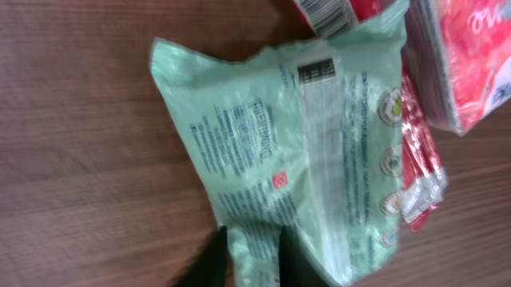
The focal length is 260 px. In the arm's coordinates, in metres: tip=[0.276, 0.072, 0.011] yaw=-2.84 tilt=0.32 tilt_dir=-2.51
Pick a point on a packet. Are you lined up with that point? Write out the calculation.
Packet: pixel (458, 47)
Going straight down, the gripper lands at: (252, 237)
Error right in the picture: about 0.071 m
Error up in the picture: about 0.067 m
Picture right, in the arm's axes = (cos(yaw), sin(yaw)) = (cos(-2.84), sin(-2.84)) = (-0.955, -0.297)
Picture up, in the arm's axes = (-sin(yaw), cos(yaw)) = (0.297, -0.955)
Move = error right * picture right + error up * picture up = 0.071 * (-0.955, -0.297) + 0.067 * (0.297, -0.955) = (-0.048, -0.085) m
Goal = tip + move = (0.276, 0.072) + (-0.048, -0.085) = (0.228, -0.013) m
Distance to move = sqrt((-0.048)^2 + (-0.085)^2) = 0.098 m
Lined up (within 0.02 m)? 0.098 >= 0.02, so no
